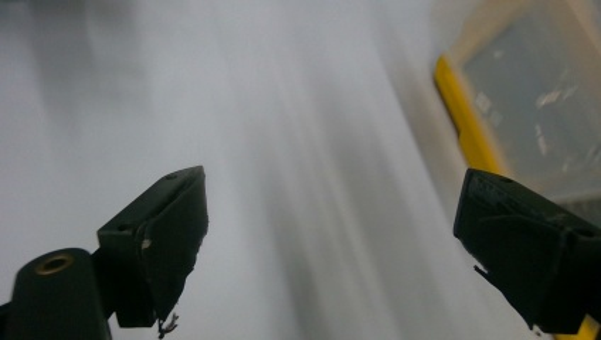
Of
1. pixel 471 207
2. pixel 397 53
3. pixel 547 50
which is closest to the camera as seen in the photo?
pixel 471 207

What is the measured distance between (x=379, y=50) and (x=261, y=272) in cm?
23.1

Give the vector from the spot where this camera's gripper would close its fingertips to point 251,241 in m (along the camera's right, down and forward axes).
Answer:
(-0.044, 0.044, 0.117)

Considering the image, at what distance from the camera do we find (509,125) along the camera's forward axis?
0.240m

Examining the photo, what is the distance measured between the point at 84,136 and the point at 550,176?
0.344m

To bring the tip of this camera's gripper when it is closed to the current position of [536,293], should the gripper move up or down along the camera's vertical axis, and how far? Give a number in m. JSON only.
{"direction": "down", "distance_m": 0.019}

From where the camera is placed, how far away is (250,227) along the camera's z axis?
0.760ft

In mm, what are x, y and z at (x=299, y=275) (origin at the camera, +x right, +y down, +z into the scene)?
(0, 78, 229)

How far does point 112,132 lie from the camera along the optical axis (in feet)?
0.765

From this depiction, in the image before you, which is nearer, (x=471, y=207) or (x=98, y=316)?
(x=98, y=316)

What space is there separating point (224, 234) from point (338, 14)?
0.233m

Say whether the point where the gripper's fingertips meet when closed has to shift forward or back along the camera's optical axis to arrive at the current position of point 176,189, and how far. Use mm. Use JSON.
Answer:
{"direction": "back", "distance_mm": 33}

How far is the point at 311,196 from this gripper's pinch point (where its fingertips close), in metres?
0.135

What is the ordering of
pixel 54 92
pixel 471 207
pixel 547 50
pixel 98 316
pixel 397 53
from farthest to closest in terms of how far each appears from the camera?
pixel 397 53
pixel 54 92
pixel 547 50
pixel 471 207
pixel 98 316

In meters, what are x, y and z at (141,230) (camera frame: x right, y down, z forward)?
(-0.033, 0.012, 0.064)

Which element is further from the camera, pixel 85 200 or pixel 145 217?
pixel 85 200

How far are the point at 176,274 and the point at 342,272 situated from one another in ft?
0.583

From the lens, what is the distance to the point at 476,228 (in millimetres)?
85

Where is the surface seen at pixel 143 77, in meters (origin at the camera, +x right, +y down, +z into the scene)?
(-0.127, -0.076, 0.249)

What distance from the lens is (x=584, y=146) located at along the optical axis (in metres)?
0.195

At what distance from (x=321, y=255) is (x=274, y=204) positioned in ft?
0.174

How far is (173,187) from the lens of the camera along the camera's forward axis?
7.9cm

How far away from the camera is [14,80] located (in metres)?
0.231

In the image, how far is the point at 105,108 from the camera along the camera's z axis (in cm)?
23.7

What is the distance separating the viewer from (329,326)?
0.731ft

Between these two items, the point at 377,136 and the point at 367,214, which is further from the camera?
the point at 377,136

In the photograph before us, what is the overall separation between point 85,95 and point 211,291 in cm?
17.9
